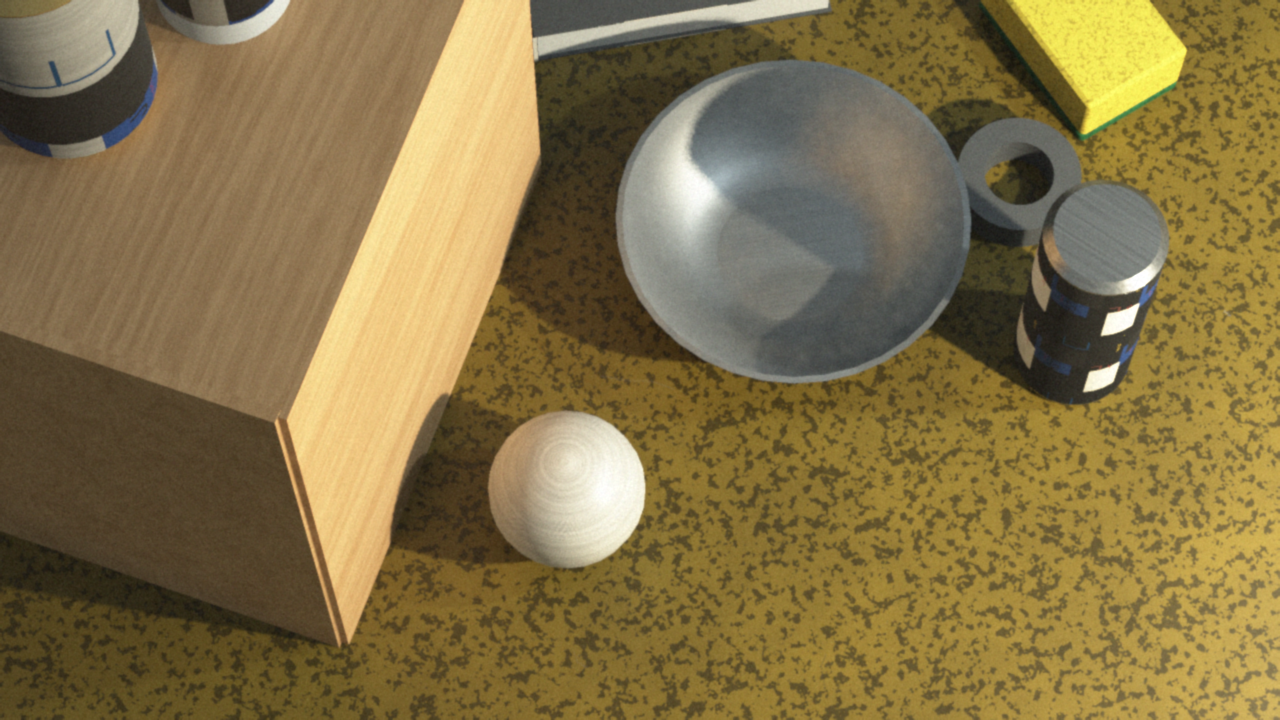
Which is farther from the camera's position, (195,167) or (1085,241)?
(1085,241)

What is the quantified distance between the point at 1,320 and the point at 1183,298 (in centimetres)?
57.0

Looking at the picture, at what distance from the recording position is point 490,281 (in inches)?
61.04

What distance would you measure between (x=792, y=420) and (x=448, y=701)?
201mm

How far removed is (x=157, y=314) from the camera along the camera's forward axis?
1.262 meters

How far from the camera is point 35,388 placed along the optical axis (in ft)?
4.292

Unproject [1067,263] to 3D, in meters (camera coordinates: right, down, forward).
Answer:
(0.178, -0.040, 1.420)

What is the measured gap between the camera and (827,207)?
157.3 centimetres

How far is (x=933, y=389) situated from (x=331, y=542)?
306mm

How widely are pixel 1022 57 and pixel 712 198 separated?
163 mm

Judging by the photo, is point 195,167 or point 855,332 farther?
point 855,332

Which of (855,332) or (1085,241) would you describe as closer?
(1085,241)

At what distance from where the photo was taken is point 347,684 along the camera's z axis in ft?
4.894

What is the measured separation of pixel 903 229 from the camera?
5.122ft

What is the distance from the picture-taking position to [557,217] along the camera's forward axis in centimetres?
157.6

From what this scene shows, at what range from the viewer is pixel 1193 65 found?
160.5cm

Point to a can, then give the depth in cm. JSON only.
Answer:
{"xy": [1089, 291], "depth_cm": 141.9}

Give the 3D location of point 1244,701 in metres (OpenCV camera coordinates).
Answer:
(0.264, 0.149, 1.487)
